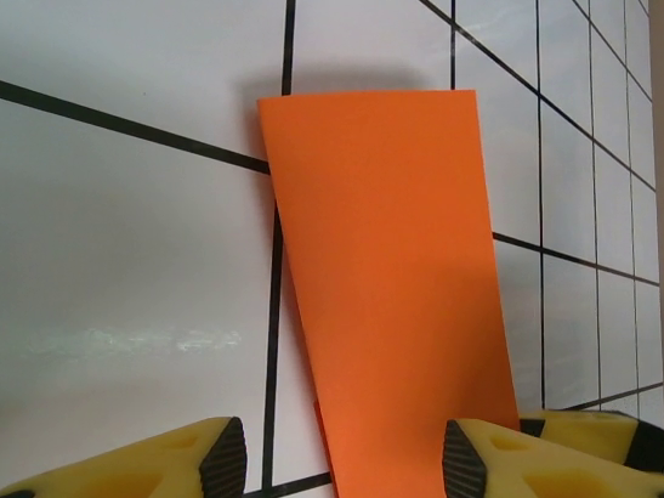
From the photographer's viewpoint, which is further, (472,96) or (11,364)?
(472,96)

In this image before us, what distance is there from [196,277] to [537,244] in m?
0.22

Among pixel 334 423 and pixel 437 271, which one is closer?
pixel 334 423

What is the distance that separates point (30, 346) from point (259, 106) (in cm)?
8.9

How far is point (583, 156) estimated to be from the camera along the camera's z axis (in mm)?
355

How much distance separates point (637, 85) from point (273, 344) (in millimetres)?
506

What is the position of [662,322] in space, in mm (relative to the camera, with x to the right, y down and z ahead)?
(361, 80, 512)

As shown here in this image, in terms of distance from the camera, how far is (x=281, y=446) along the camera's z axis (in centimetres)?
14.8

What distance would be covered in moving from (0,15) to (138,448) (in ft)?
0.32

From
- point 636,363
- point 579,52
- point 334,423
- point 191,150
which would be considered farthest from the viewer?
point 636,363

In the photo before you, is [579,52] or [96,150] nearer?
[96,150]

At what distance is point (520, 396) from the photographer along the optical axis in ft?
0.85

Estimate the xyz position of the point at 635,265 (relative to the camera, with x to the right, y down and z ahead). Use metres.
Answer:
(0.279, 0.015, 0.434)

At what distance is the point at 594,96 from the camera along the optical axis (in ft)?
1.26

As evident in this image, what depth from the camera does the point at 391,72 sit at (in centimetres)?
20.1

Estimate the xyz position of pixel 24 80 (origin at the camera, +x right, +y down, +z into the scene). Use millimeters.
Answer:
(-69, -38, 109)

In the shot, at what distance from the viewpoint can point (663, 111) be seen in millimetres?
549

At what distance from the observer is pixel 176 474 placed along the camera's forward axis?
69mm

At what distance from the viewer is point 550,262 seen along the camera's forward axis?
0.982 feet

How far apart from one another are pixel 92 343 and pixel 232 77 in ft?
0.28

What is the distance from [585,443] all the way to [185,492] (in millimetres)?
202

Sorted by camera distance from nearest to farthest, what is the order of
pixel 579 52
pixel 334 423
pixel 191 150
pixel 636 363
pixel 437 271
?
pixel 191 150
pixel 334 423
pixel 437 271
pixel 579 52
pixel 636 363

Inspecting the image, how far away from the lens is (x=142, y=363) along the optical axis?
0.396ft
